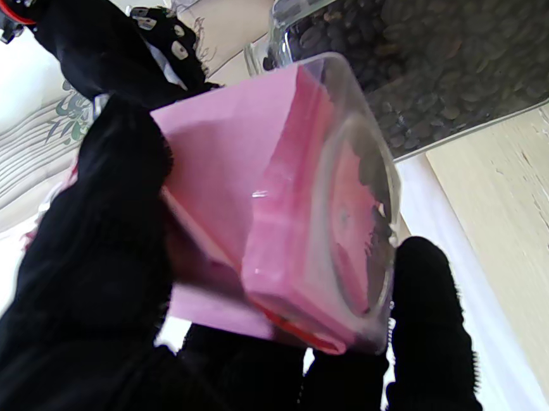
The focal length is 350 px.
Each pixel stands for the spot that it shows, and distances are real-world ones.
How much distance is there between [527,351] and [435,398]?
15.40 inches

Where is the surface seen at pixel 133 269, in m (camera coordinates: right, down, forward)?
(-0.025, 0.011, 0.059)

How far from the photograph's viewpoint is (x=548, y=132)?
0.700ft

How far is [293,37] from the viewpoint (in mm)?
168

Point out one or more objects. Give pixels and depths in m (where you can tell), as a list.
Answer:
- pink coffee jar (289,200): 0.074 m
- glass jar (428,54)

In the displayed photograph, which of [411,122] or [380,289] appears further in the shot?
[411,122]

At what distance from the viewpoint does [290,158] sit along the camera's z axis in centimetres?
7.8

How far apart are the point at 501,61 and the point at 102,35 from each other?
0.760 ft

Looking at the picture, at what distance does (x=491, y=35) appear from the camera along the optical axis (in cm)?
15.2

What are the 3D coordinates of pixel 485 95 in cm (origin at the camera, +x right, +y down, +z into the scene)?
(9.5, -5.0, 16.4)

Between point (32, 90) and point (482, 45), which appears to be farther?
point (32, 90)

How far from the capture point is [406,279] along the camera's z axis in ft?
0.374

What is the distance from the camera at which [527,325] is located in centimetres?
36.7

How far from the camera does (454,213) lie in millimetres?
473

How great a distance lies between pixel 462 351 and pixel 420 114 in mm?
106

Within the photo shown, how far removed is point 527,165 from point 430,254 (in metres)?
0.190

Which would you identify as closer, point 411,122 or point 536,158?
point 411,122

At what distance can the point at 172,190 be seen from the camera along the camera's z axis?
0.084 meters
